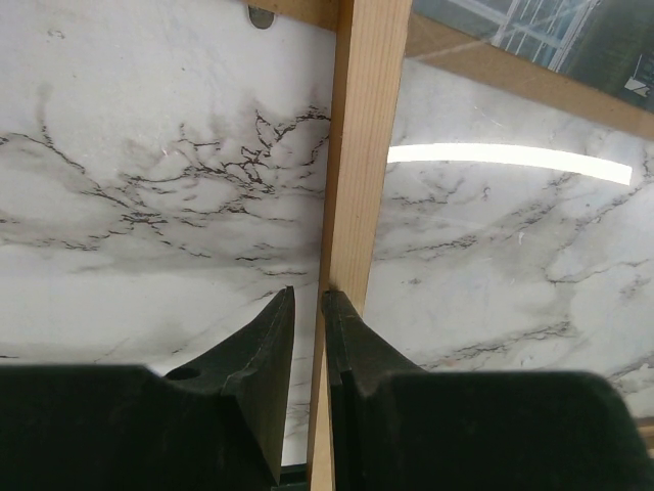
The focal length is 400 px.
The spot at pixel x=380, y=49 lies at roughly 11 cm from the camera.
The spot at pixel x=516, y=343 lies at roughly 22 cm from the camera.
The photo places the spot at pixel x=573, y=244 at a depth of 19 cm.
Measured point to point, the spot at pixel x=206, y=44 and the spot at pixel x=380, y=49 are 5 cm apart.
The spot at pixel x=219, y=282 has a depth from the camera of 17 cm.
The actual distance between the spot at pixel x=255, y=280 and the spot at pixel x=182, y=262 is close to 3 cm.
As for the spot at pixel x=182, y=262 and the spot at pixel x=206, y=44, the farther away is the spot at pixel x=182, y=262.
